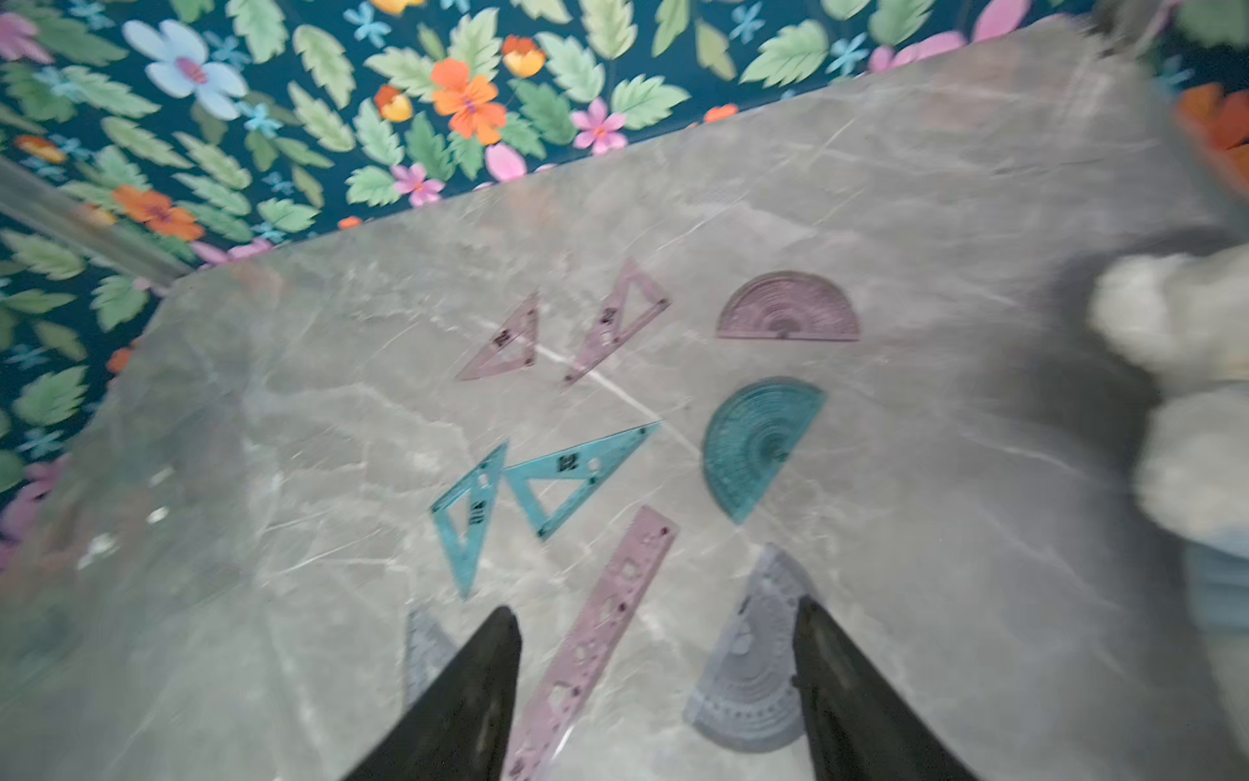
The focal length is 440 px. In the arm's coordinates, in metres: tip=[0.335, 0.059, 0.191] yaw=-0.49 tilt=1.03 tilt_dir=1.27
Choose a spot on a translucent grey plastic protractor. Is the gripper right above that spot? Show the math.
Translucent grey plastic protractor: pixel (750, 682)
Going straight down, the gripper lands at: (746, 647)
Offset right in the picture ~ 0.000 m
Offset up in the picture ~ -0.016 m
Picture right, in the arm's axes = (cos(yaw), sin(yaw)) = (cos(-0.49), sin(-0.49)) = (0.882, -0.471)
Picture up, in the arm's axes = (-sin(yaw), cos(yaw)) = (0.471, 0.882)
Move = offset right * picture right + offset up * picture up = 0.000 * (0.882, -0.471) + (-0.016) * (0.471, 0.882) = (-0.008, -0.014) m
Target = tip + move = (0.335, 0.059) + (-0.008, -0.014) = (0.327, 0.045) m
Length of the move = sqrt((-0.008)**2 + (-0.014)**2) = 0.016 m
Lined up (within 0.02 m)? 0.016 < 0.02, so yes
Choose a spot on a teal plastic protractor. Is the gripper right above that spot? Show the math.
Teal plastic protractor: pixel (756, 440)
Going straight down, the gripper lands at: (746, 647)
Offset right in the picture ~ 0.020 m
Offset up in the picture ~ 0.113 m
Picture right, in the arm's axes = (cos(yaw), sin(yaw)) = (cos(-0.49), sin(-0.49)) = (0.882, -0.471)
Picture up, in the arm's axes = (-sin(yaw), cos(yaw)) = (0.471, 0.882)
Move = offset right * picture right + offset up * picture up = 0.020 * (0.882, -0.471) + 0.113 * (0.471, 0.882) = (0.071, 0.090) m
Target = tip + move = (0.335, 0.059) + (0.071, 0.090) = (0.406, 0.149) m
Length of the move = sqrt(0.071**2 + 0.090**2) = 0.115 m
Lined up (within 0.02 m)? 0.115 >= 0.02, so no
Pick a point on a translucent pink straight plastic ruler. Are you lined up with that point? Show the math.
Translucent pink straight plastic ruler: pixel (594, 643)
Going straight down, the gripper lands at: (746, 647)
Offset right in the picture ~ -0.091 m
Offset up in the picture ~ 0.003 m
Picture right, in the arm's axes = (cos(yaw), sin(yaw)) = (cos(-0.49), sin(-0.49)) = (0.882, -0.471)
Picture up, in the arm's axes = (-sin(yaw), cos(yaw)) = (0.471, 0.882)
Move = offset right * picture right + offset up * picture up = -0.091 * (0.882, -0.471) + 0.003 * (0.471, 0.882) = (-0.079, 0.046) m
Target = tip + move = (0.335, 0.059) + (-0.079, 0.046) = (0.256, 0.105) m
Length of the move = sqrt((-0.079)**2 + 0.046**2) = 0.091 m
Lined up (within 0.02 m)? 0.091 >= 0.02, so no
